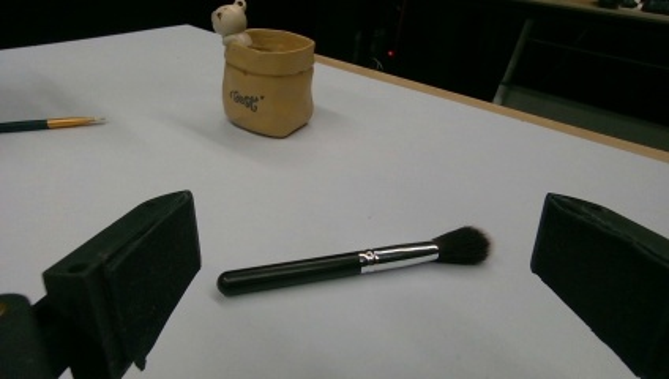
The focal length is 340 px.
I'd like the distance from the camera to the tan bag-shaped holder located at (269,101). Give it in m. 0.290 m
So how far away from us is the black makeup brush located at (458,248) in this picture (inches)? 7.6 in
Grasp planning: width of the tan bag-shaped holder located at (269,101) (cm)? 7.7 cm
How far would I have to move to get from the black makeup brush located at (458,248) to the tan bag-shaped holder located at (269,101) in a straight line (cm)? 19.1 cm
